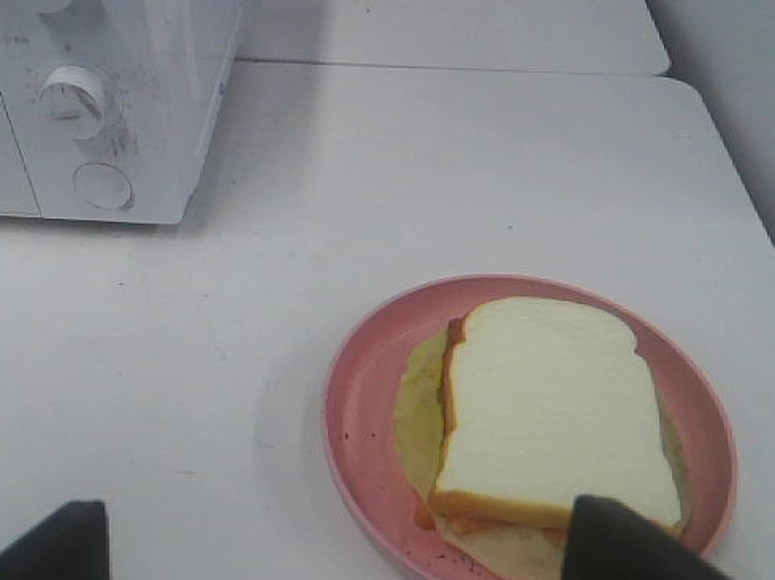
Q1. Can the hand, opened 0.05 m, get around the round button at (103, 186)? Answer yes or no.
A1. yes

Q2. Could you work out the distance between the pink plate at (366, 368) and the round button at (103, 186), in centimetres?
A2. 20.7 cm

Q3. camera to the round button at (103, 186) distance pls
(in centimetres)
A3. 50.1 cm

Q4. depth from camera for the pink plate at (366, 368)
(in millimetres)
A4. 445 mm

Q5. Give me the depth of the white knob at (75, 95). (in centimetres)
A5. 43.5 cm

